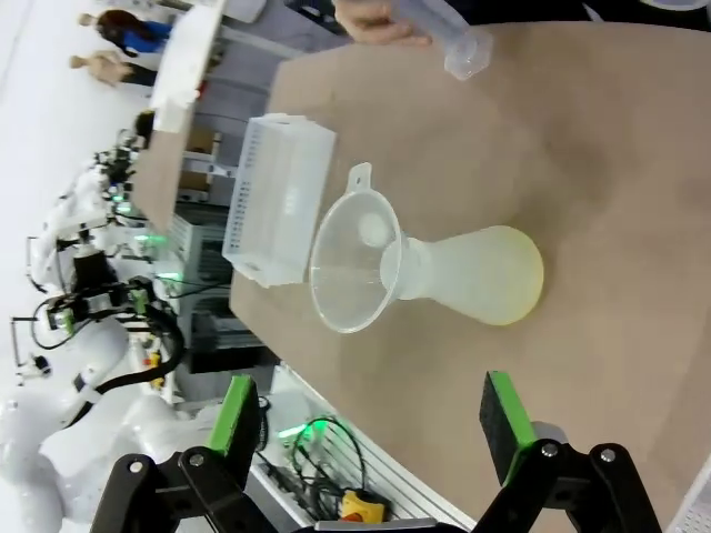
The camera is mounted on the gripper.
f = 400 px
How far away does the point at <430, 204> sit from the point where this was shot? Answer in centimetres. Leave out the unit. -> 49.7
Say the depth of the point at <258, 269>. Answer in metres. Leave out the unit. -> 0.730
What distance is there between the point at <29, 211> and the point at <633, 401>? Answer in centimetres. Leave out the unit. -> 479.0
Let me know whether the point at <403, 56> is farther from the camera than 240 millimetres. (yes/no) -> Yes.
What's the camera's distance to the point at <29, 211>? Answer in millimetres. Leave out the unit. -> 3181
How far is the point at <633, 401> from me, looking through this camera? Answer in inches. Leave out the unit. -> 11.8
